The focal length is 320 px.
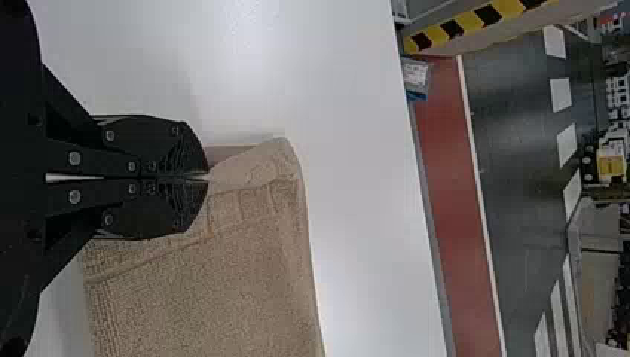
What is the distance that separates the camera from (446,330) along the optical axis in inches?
86.93

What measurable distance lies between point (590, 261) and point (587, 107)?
172.02 inches

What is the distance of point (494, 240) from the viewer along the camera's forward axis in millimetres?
2982

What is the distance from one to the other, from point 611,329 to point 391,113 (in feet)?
34.567

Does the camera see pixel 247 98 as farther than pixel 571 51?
No

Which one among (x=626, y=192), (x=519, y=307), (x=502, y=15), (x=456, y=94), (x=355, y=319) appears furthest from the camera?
(x=626, y=192)

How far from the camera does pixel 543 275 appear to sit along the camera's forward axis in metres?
4.191

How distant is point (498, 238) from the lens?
3.072m

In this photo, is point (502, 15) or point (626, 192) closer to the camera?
point (502, 15)

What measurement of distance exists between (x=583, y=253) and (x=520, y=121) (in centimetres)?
386.2

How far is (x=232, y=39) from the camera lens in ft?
0.882

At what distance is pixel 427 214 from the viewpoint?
2129 mm

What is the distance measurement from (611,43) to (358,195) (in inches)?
595.82

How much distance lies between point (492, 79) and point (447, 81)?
1.124 m

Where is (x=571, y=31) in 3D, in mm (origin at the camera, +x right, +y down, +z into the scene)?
(5889, -3338, 7326)

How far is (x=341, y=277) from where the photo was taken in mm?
341

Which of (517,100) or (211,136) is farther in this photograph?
(517,100)

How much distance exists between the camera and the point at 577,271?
5.395m

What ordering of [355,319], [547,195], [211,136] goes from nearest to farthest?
[211,136], [355,319], [547,195]

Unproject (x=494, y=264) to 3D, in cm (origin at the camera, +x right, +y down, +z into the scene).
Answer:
(165.7, 80.5, 296.1)

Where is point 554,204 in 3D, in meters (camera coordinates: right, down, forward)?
(3.734, 0.427, 4.963)

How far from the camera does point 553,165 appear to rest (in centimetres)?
509.1

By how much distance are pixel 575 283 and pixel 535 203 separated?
240.7cm
